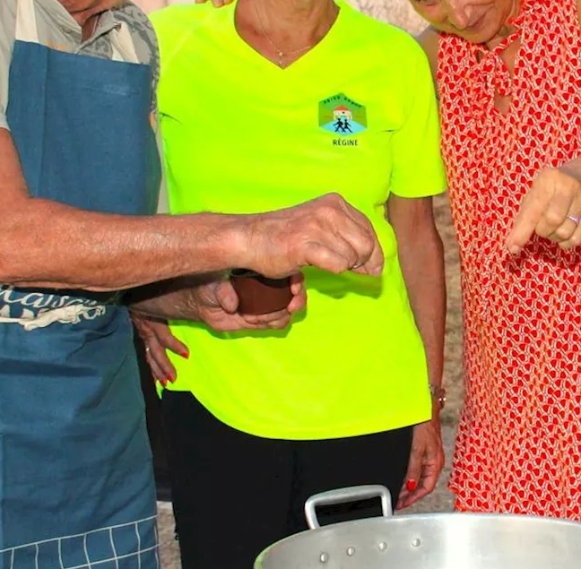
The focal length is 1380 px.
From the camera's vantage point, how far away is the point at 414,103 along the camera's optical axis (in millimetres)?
2630

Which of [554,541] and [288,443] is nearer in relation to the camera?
[554,541]

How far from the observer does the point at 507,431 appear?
8.46ft

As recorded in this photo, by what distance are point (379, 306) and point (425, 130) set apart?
1.20 feet

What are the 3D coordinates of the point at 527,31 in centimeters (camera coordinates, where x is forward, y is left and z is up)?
(252, -44, 47)

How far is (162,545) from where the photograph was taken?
5049mm

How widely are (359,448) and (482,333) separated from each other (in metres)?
0.32

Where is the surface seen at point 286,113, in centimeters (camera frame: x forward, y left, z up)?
(252, 1, 31)

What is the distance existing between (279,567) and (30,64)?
84 centimetres

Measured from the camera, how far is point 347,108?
2.54m

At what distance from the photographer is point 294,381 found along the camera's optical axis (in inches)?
98.6

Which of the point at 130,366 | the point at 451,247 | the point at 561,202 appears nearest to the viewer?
the point at 561,202

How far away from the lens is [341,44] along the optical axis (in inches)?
103

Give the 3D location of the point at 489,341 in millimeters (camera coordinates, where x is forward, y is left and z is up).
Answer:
(2602, -375, -108)

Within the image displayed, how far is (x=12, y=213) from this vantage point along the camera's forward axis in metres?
1.85

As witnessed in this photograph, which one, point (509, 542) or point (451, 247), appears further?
point (451, 247)

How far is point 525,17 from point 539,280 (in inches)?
19.3

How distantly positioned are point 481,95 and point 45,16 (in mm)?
887

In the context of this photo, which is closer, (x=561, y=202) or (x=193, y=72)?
(x=561, y=202)

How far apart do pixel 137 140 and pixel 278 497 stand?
74cm

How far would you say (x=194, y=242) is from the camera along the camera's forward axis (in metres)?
1.84

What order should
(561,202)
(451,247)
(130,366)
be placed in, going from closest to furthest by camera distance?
(561,202) → (130,366) → (451,247)

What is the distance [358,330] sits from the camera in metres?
2.53
